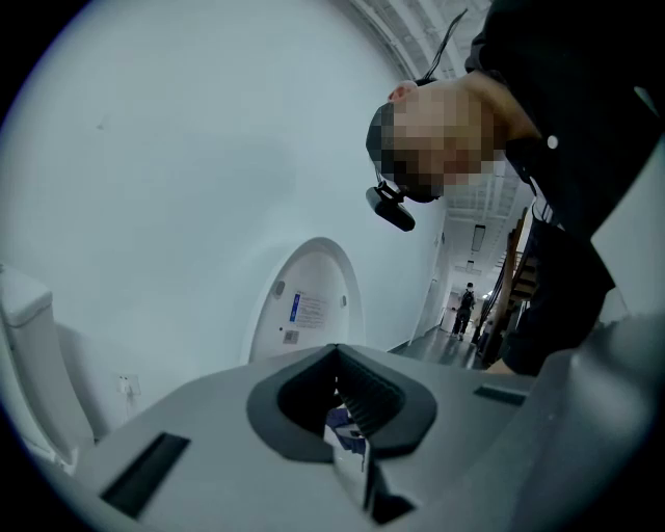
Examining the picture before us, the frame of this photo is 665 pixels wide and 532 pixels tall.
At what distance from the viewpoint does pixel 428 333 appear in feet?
10.19

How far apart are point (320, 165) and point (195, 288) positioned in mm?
496

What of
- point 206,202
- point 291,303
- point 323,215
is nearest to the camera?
point 206,202

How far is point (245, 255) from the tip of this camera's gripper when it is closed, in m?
0.34

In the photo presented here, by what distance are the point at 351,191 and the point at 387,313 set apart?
867 millimetres

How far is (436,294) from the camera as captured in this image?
283.6 cm

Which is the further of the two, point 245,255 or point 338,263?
point 338,263

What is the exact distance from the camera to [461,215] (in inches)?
87.60

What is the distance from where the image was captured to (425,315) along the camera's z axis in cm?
237.1

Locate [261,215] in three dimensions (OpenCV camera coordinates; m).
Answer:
(-0.181, -0.132, 0.366)

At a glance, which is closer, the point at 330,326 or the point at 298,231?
the point at 298,231

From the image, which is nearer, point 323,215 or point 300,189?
point 300,189

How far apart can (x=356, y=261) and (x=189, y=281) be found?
0.59m

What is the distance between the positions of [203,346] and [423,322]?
9.557 ft

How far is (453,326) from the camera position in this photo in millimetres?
4021

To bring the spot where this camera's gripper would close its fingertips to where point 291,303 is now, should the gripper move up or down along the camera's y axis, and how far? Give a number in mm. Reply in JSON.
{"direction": "down", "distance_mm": 45}

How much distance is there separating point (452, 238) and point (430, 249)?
6.957ft

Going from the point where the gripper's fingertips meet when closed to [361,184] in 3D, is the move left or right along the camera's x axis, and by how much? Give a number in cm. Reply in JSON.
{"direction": "right", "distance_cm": 11.2}

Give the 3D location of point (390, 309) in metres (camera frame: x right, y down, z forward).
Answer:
(0.424, 0.310, 1.113)

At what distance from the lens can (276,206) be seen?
0.39 m

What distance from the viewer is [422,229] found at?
4.389 ft

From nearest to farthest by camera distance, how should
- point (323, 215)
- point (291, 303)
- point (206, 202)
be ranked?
point (206, 202)
point (291, 303)
point (323, 215)

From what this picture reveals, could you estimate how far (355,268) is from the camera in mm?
700

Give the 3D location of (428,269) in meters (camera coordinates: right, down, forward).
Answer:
(1.213, 0.025, 1.821)

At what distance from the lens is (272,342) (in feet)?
1.21

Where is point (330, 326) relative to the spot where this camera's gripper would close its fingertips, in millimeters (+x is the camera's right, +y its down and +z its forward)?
(-16, 152, 415)

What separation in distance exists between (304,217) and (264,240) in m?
0.15
